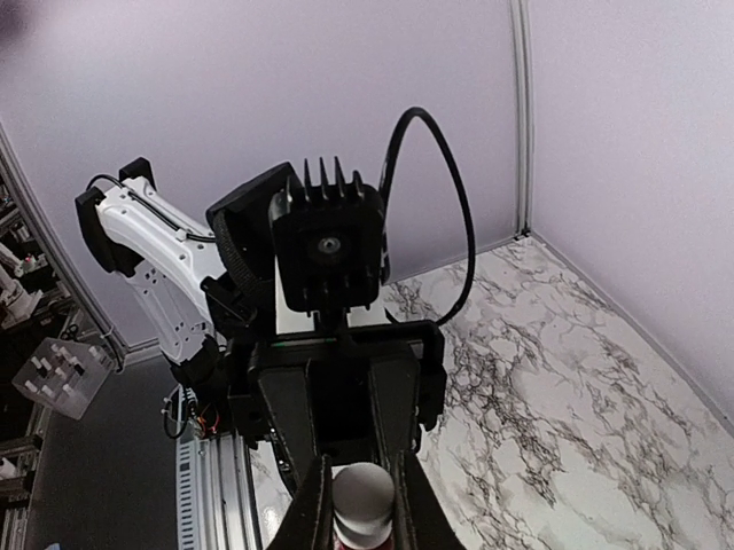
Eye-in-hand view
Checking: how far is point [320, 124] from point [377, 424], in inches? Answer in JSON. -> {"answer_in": 25.4}
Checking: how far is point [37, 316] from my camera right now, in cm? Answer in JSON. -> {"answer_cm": 103.3}
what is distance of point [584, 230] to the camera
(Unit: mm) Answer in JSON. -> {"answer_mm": 725}
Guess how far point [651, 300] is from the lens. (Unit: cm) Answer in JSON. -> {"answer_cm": 57.6}
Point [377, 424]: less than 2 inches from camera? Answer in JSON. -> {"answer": false}
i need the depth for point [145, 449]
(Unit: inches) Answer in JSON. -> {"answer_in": 23.5}
